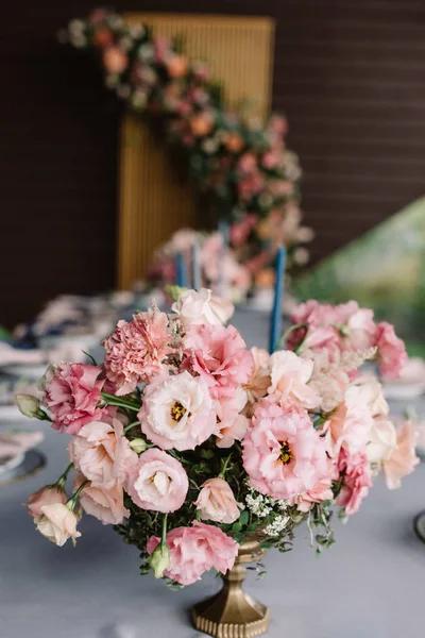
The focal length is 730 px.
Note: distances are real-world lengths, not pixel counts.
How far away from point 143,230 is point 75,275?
28.1 inches

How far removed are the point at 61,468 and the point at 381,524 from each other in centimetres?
62

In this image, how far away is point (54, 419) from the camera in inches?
30.7

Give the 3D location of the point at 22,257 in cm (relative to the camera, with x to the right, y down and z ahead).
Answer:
(-148, -48, 572)

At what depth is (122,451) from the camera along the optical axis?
0.75 meters

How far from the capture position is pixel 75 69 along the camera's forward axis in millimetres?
5477

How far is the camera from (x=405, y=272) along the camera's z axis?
6109mm

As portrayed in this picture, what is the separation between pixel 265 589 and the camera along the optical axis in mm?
970

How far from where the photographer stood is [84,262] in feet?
18.6

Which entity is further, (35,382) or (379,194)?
(379,194)

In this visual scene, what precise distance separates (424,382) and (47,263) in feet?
13.4

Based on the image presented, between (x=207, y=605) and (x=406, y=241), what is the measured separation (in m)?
5.23

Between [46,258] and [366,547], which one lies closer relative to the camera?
[366,547]

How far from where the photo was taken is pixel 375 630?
0.87 m

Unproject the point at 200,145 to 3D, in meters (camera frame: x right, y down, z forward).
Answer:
(-0.08, -1.20, 5.07)

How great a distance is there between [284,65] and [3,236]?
2503 mm

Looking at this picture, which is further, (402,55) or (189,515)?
(402,55)

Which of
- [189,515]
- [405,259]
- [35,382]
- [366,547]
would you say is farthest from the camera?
[405,259]

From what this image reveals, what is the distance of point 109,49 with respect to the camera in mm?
4984

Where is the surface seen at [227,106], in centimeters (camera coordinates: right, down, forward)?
(11, -149, 515)

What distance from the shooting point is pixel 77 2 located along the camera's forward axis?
18.0ft

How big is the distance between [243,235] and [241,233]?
0.13 feet

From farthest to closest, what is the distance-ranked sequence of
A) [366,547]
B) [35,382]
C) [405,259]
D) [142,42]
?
[405,259] > [142,42] > [35,382] > [366,547]
